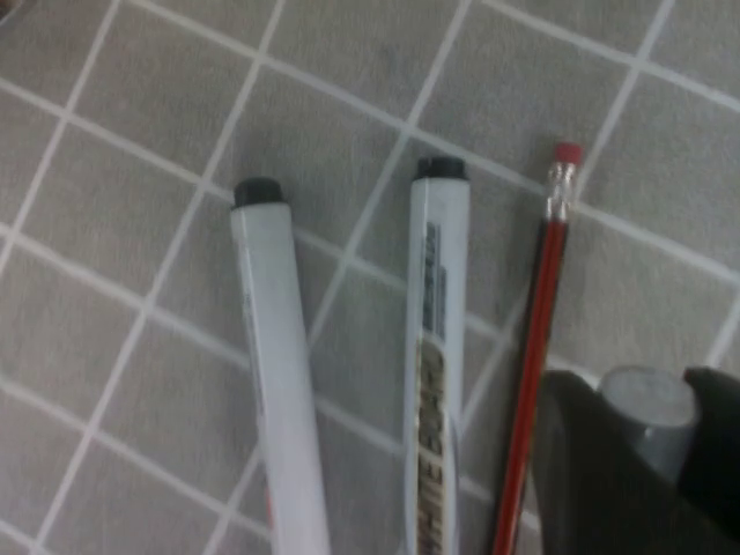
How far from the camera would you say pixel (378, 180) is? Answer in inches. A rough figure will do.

Maybe 8 inches.

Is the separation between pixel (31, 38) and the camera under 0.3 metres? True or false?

True

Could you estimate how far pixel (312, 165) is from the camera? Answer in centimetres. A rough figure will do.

I'd say 20 centimetres.

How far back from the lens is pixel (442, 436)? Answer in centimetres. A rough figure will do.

I'd say 18 centimetres.

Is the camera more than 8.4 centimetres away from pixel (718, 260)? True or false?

True

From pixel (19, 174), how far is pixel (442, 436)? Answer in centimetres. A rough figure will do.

Best guess: 15 centimetres.

